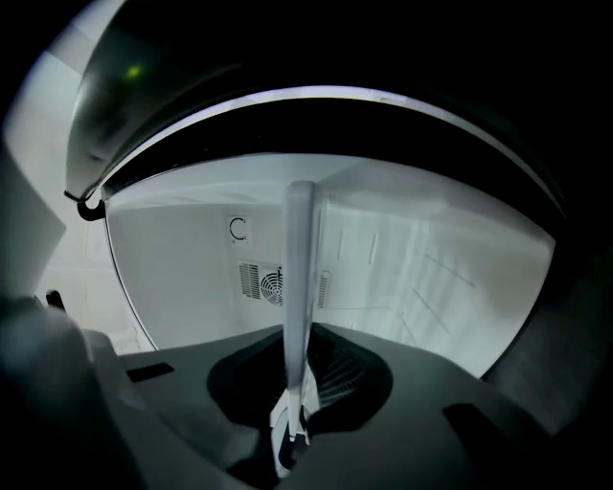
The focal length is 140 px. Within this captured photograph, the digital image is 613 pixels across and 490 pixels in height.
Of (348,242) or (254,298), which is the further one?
(254,298)

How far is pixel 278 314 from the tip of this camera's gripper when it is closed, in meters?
0.256

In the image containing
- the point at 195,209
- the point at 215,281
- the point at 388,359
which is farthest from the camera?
the point at 215,281

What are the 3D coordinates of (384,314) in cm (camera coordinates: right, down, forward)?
(16.8, 14.2, 27.4)

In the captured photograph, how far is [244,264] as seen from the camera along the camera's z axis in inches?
12.15

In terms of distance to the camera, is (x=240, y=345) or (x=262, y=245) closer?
(x=240, y=345)

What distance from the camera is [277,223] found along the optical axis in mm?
265

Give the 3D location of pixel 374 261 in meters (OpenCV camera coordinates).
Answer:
(0.129, 0.025, 0.256)

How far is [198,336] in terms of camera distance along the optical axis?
226 millimetres

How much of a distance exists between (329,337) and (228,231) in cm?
29.1

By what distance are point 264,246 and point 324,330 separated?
0.750ft

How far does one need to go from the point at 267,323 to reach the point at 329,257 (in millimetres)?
243

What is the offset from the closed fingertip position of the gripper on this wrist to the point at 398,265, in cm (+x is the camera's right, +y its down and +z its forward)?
(18.2, -2.1, 13.9)

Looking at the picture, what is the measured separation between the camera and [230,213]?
10.72 inches

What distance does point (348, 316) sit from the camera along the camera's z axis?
0.988 feet

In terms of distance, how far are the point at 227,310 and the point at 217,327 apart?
0.160ft

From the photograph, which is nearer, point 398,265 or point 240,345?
point 240,345

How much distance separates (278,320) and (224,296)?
144mm

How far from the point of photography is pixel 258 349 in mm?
64

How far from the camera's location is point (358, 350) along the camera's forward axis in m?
0.063

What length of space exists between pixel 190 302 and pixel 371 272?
1.132 feet

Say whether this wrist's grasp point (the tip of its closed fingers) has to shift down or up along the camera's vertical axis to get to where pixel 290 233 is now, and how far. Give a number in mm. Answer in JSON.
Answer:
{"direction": "up", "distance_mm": 60}

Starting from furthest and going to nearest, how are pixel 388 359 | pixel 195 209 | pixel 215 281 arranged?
pixel 215 281 → pixel 195 209 → pixel 388 359

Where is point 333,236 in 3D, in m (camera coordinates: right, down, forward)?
(0.049, -0.021, 0.256)

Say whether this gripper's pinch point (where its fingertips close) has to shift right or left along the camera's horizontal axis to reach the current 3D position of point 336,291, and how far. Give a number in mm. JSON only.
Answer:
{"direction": "right", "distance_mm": 70}

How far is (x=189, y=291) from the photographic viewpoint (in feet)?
0.698

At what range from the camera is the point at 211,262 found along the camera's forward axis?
26.7cm
